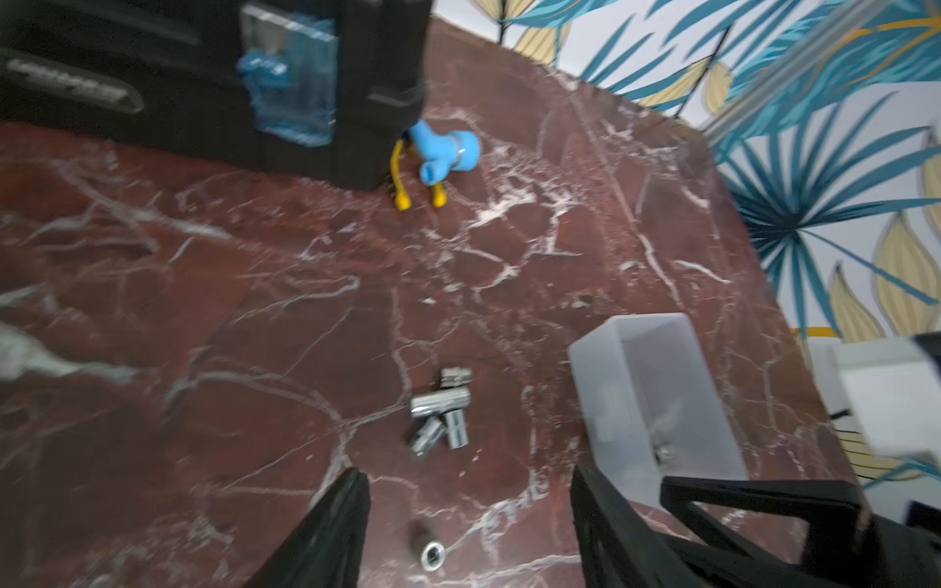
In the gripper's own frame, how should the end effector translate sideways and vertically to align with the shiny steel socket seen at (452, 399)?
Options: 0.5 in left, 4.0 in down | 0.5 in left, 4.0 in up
0.5 in left, 4.0 in down
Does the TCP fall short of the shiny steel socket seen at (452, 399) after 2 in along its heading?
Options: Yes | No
Yes
